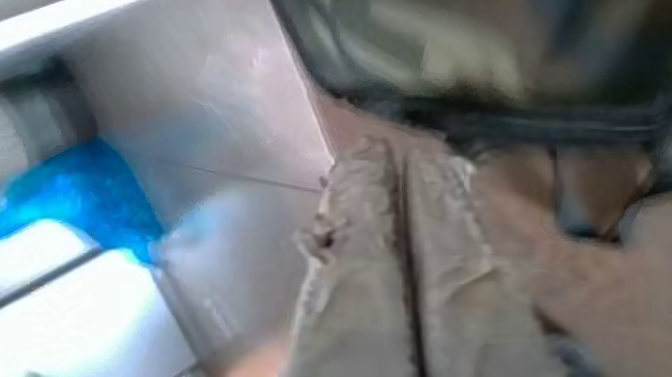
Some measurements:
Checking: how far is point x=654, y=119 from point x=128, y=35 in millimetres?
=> Approximately 1296 millimetres.
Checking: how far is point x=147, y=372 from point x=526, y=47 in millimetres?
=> Approximately 2968 millimetres.
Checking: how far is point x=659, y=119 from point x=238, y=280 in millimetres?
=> Approximately 1390 millimetres.
